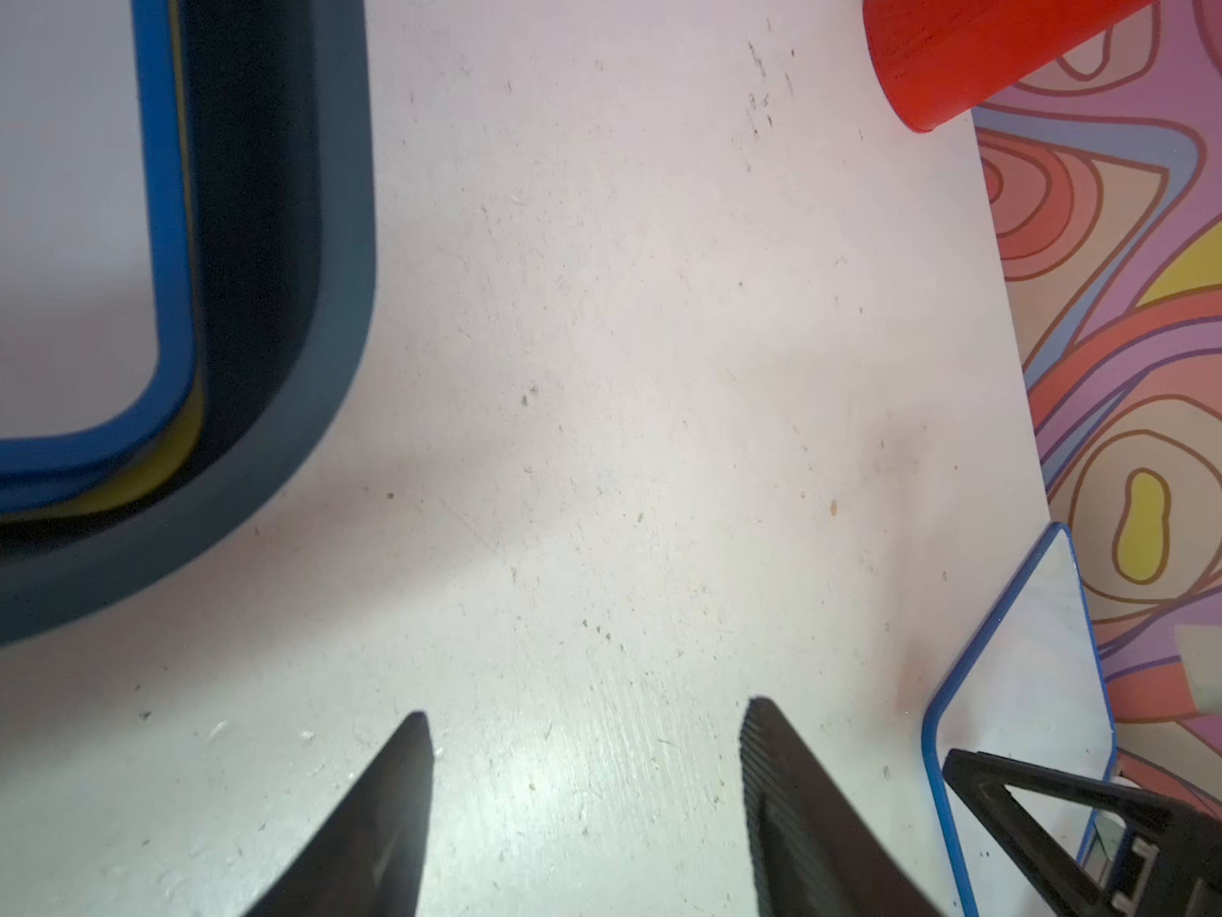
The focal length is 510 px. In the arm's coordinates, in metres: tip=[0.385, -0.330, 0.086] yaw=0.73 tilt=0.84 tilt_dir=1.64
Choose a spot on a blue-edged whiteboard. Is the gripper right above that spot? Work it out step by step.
Blue-edged whiteboard: pixel (14, 329)
Going straight down, the gripper lands at: (438, 667)
Offset right in the picture ~ -0.088 m
Offset up in the picture ~ 0.067 m
Picture right, in the arm's axes = (cos(yaw), sin(yaw)) = (cos(0.73), sin(0.73)) = (0.745, 0.667)
Picture up, in the arm's axes = (-sin(yaw), cos(yaw)) = (-0.667, 0.745)
Move = offset right * picture right + offset up * picture up = -0.088 * (0.745, 0.667) + 0.067 * (-0.667, 0.745) = (-0.110, -0.009) m
Target = tip + move = (0.385, -0.330) + (-0.110, -0.009) = (0.275, -0.339) m
Length of the move = sqrt((-0.110)**2 + (-0.009)**2) = 0.110 m
Lined up (within 0.02 m)? 0.110 >= 0.02, so no
